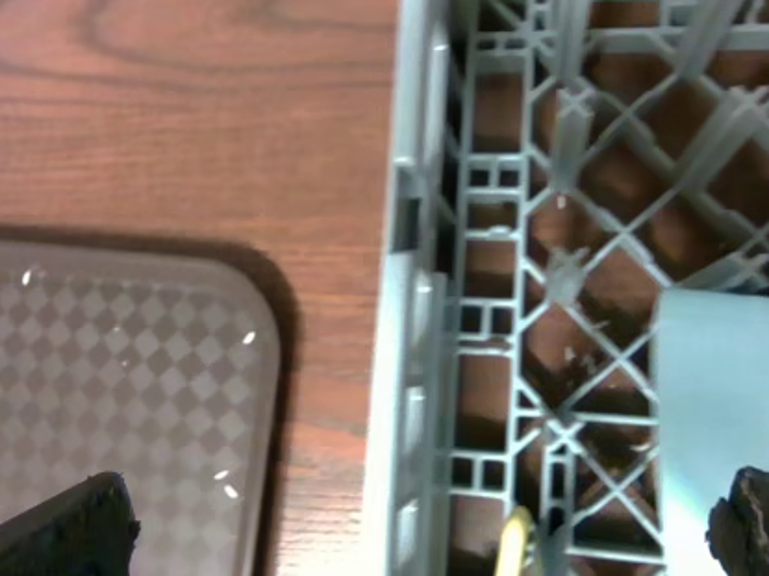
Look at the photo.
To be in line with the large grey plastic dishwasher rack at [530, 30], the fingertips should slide 2.0 inches right.
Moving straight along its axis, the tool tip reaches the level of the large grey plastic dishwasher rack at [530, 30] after 9.2 inches.
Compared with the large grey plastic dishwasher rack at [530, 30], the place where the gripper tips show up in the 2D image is lower.
